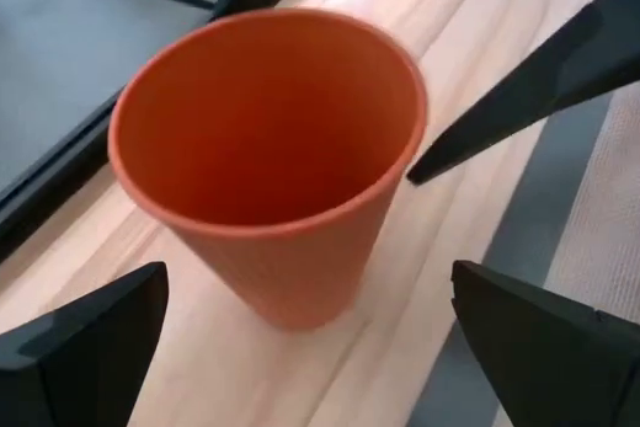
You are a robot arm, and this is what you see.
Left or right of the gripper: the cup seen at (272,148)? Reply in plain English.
The cup seen at (272,148) is positioned to the gripper's left.
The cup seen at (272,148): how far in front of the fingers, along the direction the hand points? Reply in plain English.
The cup seen at (272,148) lies ahead of the gripper tips, along the gripper axis, by 0.061 m.
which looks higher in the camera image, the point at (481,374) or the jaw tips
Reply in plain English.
The jaw tips are higher in the camera image.
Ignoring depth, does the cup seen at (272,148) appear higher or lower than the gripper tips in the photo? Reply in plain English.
The cup seen at (272,148) is higher in the photo.
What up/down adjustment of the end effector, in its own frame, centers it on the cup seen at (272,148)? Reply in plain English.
On the wrist cam picture, the cup seen at (272,148) is away from where the fingers aim, vertically, by 0.025 m up.
